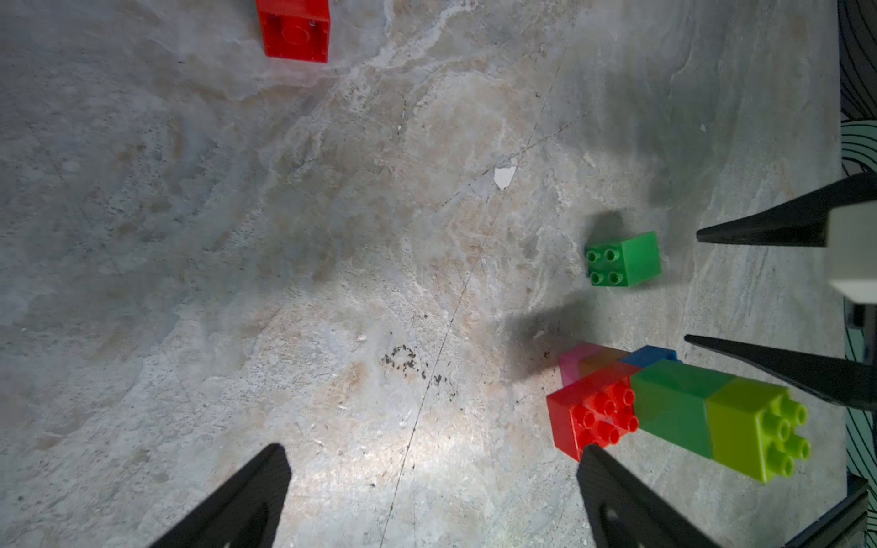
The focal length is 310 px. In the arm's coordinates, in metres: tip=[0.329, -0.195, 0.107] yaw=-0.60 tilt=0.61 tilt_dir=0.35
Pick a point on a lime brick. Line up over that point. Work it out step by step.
Lime brick: at (753, 412)
Spot straight below the gripper: (372, 370)
Gap right in the image ≈ 0.149 m
Gap up in the image ≈ -0.005 m
Image right, in the arm's axes = (cos(yaw), sin(yaw)) = (cos(-0.60), sin(-0.60)) = (0.825, -0.565)
Image up, in the arm's axes = (-sin(yaw), cos(yaw)) = (0.565, 0.825)
Move = gap right * image right + gap up * image up = 0.149 * (0.825, -0.565) + (-0.005) * (0.565, 0.825) = (0.120, -0.088) m
Goal = tip + move = (0.329, -0.195) + (0.120, -0.088) = (0.449, -0.283) m
Length of the move = sqrt(0.120^2 + (-0.088)^2) = 0.149 m
Lined up already (within 0.02 m)? 0.149 >= 0.02, so no
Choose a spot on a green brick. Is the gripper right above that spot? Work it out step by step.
Green brick: at (674, 387)
Spot straight below the gripper: (372, 370)
Gap right in the image ≈ 0.150 m
Gap up in the image ≈ -0.004 m
Image right, in the arm's axes = (cos(yaw), sin(yaw)) = (cos(-0.60), sin(-0.60)) = (0.825, -0.565)
Image up, in the arm's axes = (-sin(yaw), cos(yaw)) = (0.565, 0.825)
Move = gap right * image right + gap up * image up = 0.150 * (0.825, -0.565) + (-0.004) * (0.565, 0.825) = (0.121, -0.088) m
Goal = tip + move = (0.329, -0.195) + (0.121, -0.088) = (0.450, -0.283) m
Length of the move = sqrt(0.121^2 + (-0.088)^2) = 0.150 m
Lined up (within 0.02 m)? 0.150 >= 0.02, so no
